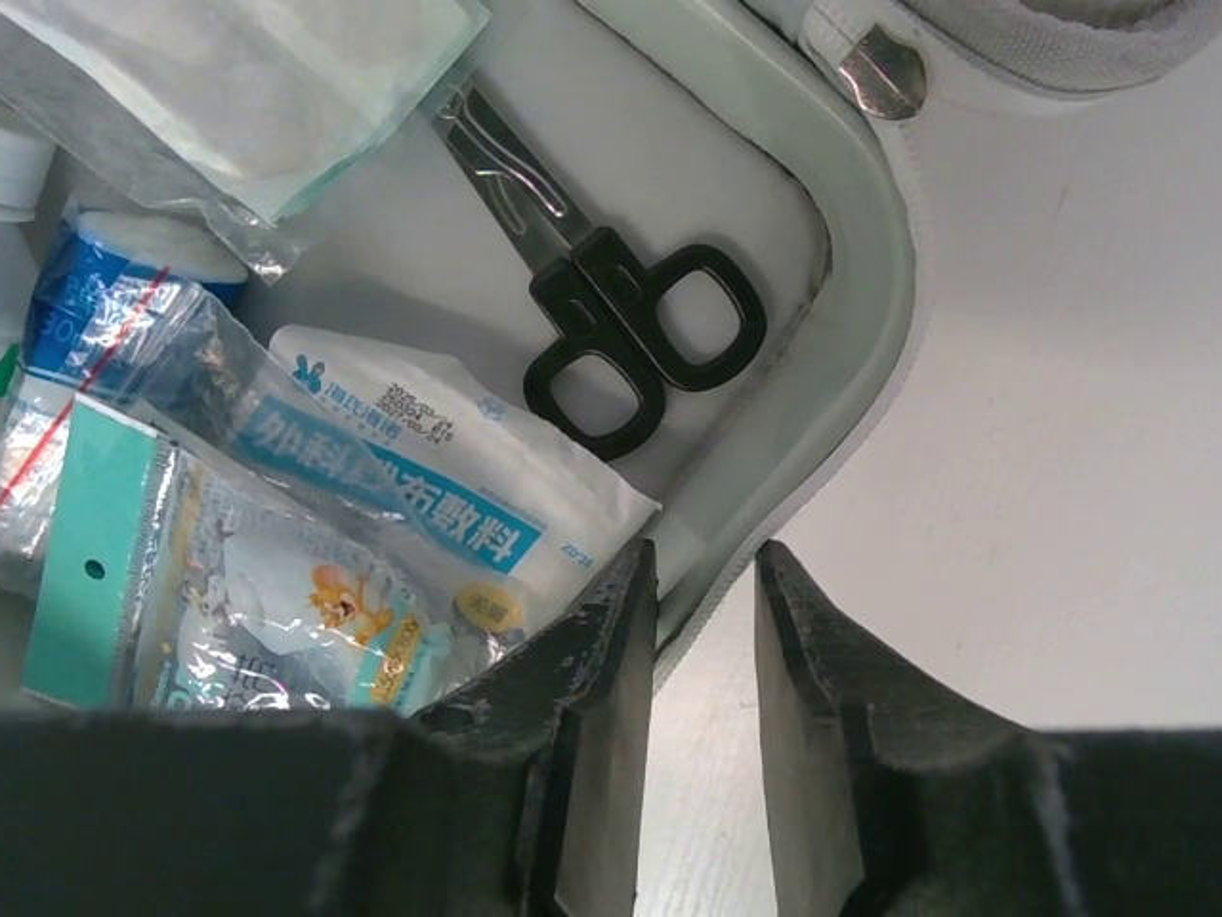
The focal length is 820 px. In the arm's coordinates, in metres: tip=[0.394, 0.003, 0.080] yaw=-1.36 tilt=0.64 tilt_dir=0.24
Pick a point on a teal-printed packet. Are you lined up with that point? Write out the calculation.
Teal-printed packet: at (220, 606)
Spot straight below the gripper: (703, 552)
Offset right in the image ~ -0.101 m
Offset up in the image ~ -0.018 m
Image right, in the arm's axes = (cos(yaw), sin(yaw)) = (cos(-1.36), sin(-1.36)) = (0.209, -0.978)
Image up, in the arm's axes = (-sin(yaw), cos(yaw)) = (0.978, 0.209)
Move = offset right * image right + offset up * image up = -0.101 * (0.209, -0.978) + (-0.018) * (0.978, 0.209) = (-0.039, 0.095) m
New position = tip + move = (0.394, 0.003) + (-0.039, 0.095) = (0.355, 0.098) m
Distance to move = sqrt((-0.039)**2 + 0.095**2) = 0.103 m
Lined up (within 0.02 m)? 0.103 >= 0.02, so no
